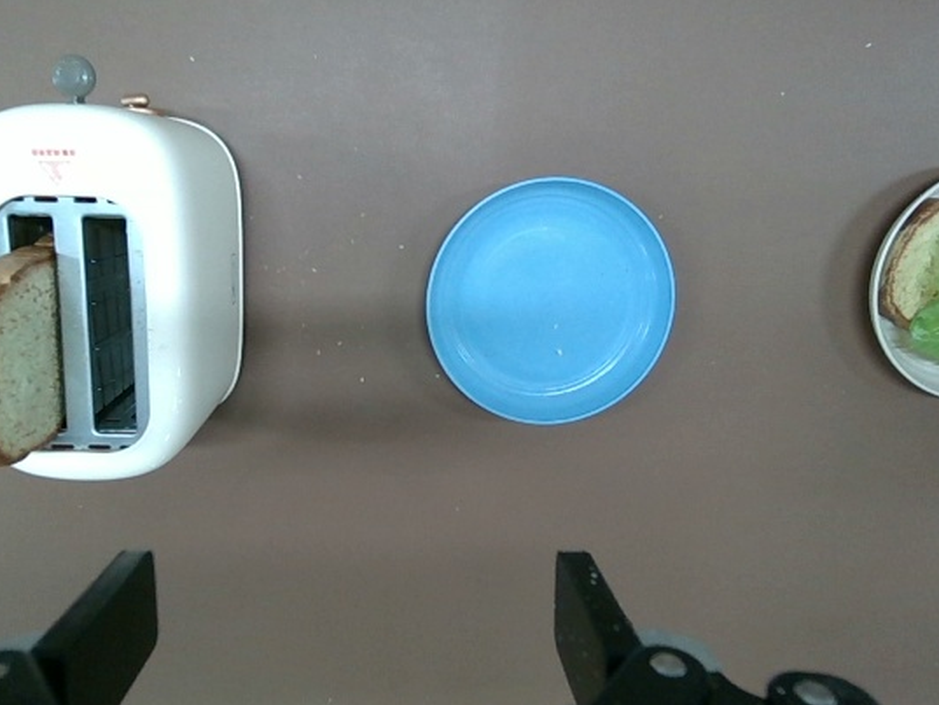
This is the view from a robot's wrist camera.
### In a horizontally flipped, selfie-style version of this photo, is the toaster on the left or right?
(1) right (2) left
1

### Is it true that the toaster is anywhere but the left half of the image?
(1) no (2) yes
1

